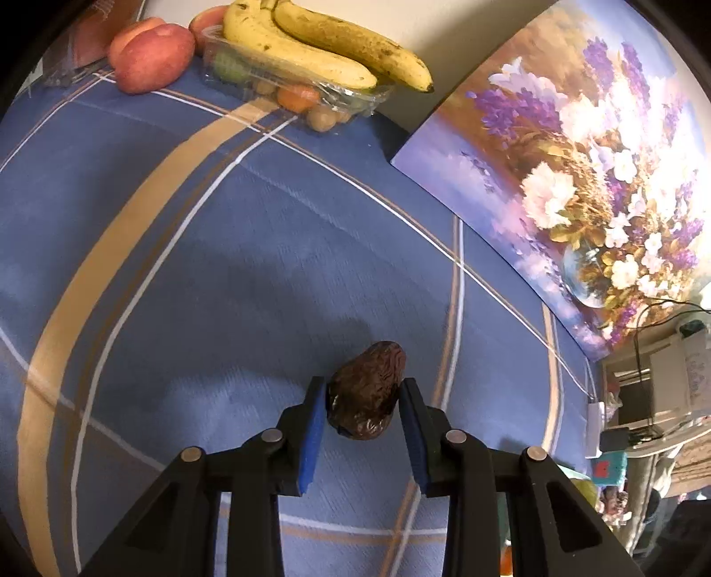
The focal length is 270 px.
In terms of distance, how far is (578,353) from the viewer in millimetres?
380

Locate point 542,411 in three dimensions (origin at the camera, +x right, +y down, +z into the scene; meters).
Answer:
(0.208, 0.113, 0.245)

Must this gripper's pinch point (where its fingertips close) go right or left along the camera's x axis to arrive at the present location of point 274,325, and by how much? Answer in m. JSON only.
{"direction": "left", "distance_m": 0.043}

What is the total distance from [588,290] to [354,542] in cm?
41.2

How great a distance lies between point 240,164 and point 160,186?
0.182ft

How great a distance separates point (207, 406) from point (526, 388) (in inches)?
10.94

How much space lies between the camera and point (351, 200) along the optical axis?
188 millimetres

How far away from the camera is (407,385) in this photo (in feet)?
0.366

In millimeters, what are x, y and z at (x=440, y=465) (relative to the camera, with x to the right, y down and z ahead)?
(24, 45, 68)

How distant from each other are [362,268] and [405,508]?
159 mm

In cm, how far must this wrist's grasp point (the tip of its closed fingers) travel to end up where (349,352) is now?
2.5

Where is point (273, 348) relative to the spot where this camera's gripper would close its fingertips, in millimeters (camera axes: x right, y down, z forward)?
(-43, -17, 0)

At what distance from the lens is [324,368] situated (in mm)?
142

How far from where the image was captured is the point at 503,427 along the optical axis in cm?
20.4

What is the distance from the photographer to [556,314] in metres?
0.341

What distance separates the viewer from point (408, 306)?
0.603 feet

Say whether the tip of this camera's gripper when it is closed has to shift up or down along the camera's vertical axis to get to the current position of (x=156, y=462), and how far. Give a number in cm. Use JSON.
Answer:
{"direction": "down", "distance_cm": 3.4}

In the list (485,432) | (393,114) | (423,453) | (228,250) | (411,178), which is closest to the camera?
(423,453)

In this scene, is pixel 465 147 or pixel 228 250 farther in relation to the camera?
pixel 465 147

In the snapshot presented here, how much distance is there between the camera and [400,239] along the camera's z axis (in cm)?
20.0

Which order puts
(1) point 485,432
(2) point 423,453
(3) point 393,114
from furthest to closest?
(3) point 393,114 → (1) point 485,432 → (2) point 423,453

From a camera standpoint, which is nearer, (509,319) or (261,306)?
(261,306)

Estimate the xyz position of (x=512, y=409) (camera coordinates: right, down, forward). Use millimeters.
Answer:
(144, 92, 217)

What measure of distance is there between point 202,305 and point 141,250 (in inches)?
1.88

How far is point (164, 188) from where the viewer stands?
0.388 feet

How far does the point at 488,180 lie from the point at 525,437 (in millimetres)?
260

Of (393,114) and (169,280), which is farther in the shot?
(393,114)
